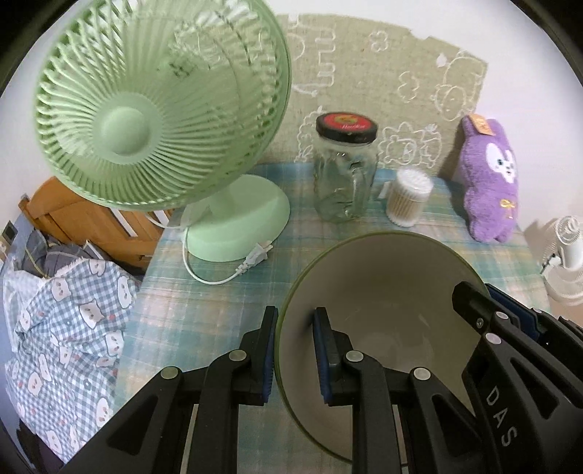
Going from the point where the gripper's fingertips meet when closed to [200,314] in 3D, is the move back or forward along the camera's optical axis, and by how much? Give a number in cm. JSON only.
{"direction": "forward", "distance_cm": 11.4}

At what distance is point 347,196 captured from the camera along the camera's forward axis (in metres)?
0.259

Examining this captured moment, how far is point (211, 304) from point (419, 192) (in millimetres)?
299

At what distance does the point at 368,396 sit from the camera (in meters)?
0.055

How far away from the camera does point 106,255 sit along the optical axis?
0.612 m

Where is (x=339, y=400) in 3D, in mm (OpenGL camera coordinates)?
(15, -49, -63)

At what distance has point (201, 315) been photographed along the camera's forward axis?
24.3 centimetres

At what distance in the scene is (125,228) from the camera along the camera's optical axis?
54.6cm

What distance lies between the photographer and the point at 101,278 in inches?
20.25

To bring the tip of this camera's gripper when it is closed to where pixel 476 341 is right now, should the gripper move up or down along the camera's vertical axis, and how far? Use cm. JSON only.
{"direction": "down", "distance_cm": 1.7}

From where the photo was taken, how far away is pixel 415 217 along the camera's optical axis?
0.293 meters

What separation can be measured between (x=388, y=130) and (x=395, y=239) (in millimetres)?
294

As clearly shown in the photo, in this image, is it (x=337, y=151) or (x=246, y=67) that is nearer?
(x=246, y=67)

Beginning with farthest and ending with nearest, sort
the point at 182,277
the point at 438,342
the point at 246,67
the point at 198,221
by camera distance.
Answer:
the point at 198,221, the point at 182,277, the point at 438,342, the point at 246,67

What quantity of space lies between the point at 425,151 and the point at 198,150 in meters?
0.386

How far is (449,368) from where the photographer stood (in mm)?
104

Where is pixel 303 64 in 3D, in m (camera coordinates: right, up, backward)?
(0.013, 0.272, -0.235)

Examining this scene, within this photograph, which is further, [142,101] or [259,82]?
[259,82]

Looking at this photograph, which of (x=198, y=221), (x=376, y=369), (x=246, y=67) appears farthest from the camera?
(x=198, y=221)

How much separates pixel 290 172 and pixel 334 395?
36.7cm

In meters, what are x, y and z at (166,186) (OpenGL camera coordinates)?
(-0.095, 0.050, -0.142)

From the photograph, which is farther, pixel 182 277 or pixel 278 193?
pixel 278 193

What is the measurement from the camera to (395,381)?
6.4cm

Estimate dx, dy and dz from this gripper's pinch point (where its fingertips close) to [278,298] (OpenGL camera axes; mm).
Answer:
(-18, -16, -123)

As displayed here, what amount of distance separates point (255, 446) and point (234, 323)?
0.456 feet

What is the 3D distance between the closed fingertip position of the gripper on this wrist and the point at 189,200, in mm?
135
